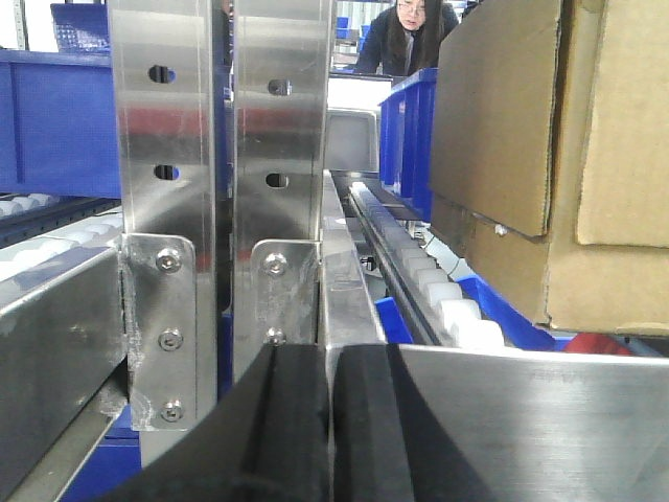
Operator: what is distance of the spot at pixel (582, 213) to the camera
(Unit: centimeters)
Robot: 26.6 centimeters
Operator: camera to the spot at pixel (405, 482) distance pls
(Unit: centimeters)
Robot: 6.6 centimeters
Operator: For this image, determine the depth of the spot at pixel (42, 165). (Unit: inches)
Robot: 25.9 inches
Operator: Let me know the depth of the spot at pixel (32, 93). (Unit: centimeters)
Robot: 62.8 centimeters
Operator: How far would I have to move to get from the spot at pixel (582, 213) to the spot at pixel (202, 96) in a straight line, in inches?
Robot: 7.9 inches
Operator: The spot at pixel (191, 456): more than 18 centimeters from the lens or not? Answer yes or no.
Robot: No
